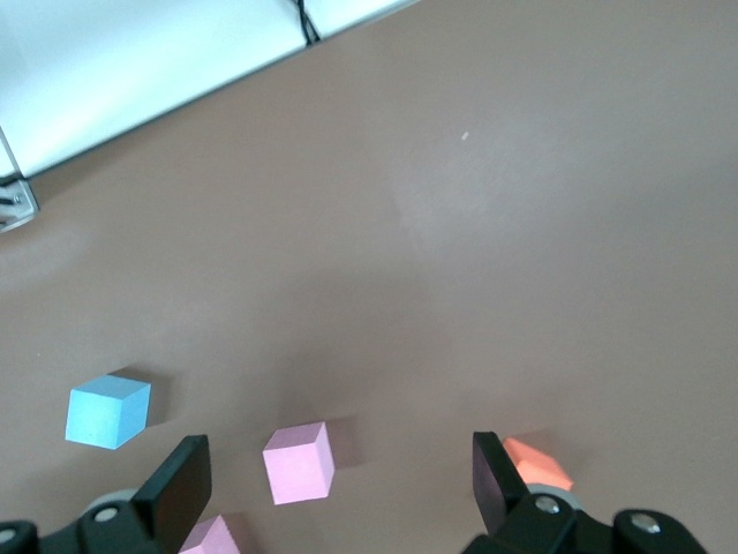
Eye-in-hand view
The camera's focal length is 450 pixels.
<question>If this camera image were flipped horizontally twice, which side of the small pink block seen at (298, 458) would the light blue block seen at (108, 406) be on: left or right?
[A] right
[B] left</question>
<answer>[B] left</answer>
<question>With x increasing rightward in the image, would sorting the list [the light blue block seen at (108, 406), the small pink block seen at (298, 458)] by ascending x leave it unchanged?
[A] yes
[B] no</question>
<answer>[A] yes</answer>
